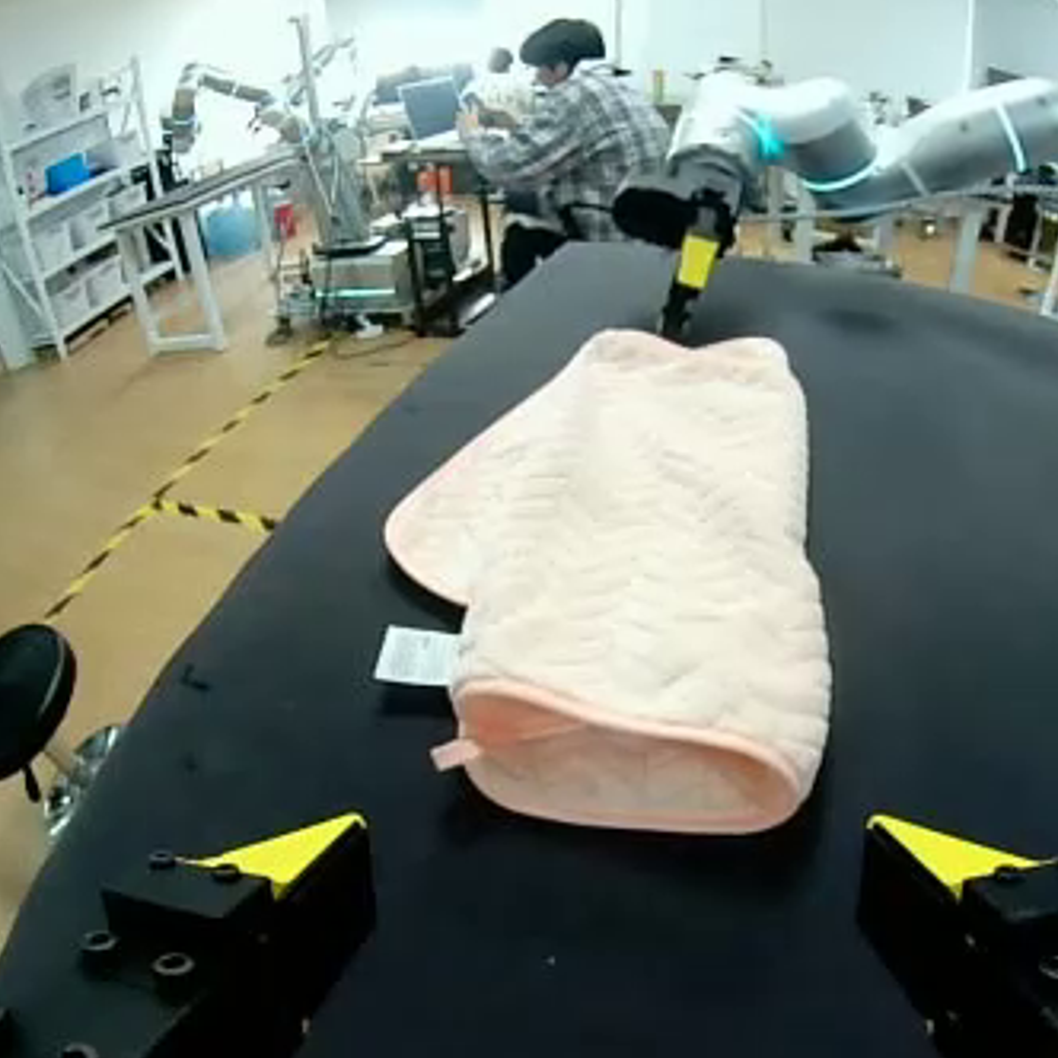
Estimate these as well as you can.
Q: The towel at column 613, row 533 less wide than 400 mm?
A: Yes
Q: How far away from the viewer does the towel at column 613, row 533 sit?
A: Roughly 341 mm
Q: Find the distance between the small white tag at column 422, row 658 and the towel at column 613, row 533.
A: Roughly 113 mm
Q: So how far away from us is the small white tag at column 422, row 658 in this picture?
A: Roughly 311 mm
